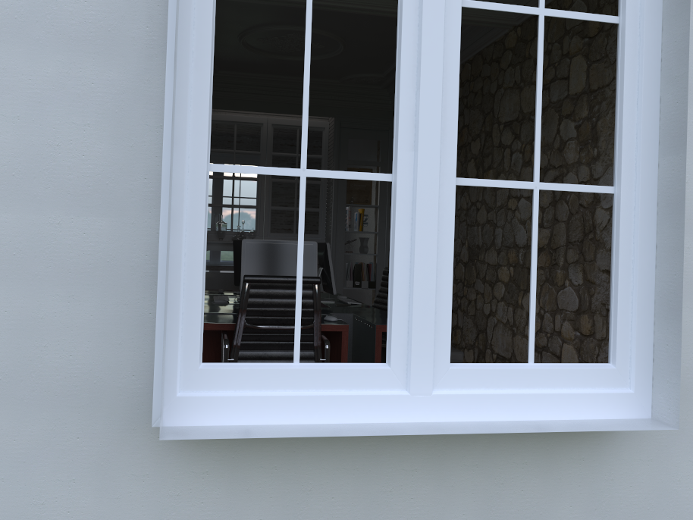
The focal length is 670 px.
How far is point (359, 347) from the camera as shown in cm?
440

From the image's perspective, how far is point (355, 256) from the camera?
9.58m

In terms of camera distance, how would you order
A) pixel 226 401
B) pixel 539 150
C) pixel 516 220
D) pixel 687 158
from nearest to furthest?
pixel 226 401, pixel 539 150, pixel 687 158, pixel 516 220

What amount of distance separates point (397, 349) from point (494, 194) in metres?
3.21

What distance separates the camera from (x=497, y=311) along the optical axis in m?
4.87

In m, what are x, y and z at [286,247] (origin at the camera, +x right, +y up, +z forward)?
(-0.39, 0.08, 4.28)

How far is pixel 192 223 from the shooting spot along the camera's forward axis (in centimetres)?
186

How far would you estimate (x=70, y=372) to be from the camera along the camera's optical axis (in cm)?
192

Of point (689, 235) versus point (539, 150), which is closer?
point (539, 150)

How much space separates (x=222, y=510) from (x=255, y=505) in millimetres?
99

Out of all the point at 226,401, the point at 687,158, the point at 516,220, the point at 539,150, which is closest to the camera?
the point at 226,401

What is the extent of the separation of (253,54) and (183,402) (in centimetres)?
509

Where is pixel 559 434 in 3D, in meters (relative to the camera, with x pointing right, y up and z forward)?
(0.70, -0.57, 2.24)

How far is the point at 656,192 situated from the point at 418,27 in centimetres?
92

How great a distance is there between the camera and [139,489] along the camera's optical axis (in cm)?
197

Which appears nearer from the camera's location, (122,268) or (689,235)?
(122,268)

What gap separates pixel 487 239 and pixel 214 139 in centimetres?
389

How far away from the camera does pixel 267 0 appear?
436 centimetres

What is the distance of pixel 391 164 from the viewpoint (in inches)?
306

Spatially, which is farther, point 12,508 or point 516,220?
point 516,220

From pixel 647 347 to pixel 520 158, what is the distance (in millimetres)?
2608

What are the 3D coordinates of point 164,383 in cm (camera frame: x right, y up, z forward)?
(-50, -34, 184)

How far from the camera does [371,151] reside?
8871 mm
